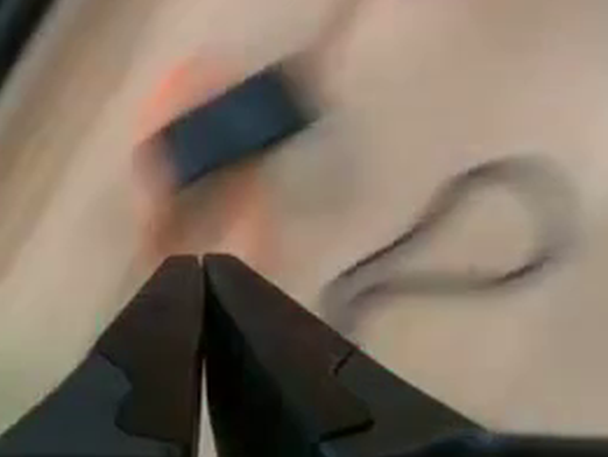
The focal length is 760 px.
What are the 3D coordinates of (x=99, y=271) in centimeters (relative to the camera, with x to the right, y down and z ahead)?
(-6.6, 1.4, 24.0)

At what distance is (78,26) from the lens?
0.249 metres

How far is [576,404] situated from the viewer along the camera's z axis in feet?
0.753

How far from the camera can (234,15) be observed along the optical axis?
0.246 metres

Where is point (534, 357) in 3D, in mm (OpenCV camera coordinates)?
(62, 35, 231)

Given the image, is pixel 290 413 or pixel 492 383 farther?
pixel 492 383

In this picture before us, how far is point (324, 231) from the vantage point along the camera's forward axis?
23.8 centimetres

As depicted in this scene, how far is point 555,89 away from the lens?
23.8 cm

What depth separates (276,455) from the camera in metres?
0.072

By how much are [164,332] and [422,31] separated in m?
0.186

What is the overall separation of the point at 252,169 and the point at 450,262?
0.064 meters

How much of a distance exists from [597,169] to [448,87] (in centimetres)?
4.6

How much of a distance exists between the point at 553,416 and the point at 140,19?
0.172 meters

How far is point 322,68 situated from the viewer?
24.3 centimetres

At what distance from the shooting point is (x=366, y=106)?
0.241 m

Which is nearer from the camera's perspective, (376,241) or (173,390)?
(173,390)

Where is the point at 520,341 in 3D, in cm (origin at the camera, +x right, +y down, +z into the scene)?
(5.8, 3.1, 23.2)

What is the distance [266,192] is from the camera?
240 mm

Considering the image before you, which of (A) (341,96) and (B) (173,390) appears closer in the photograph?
(B) (173,390)

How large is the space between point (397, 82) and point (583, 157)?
2.20 inches
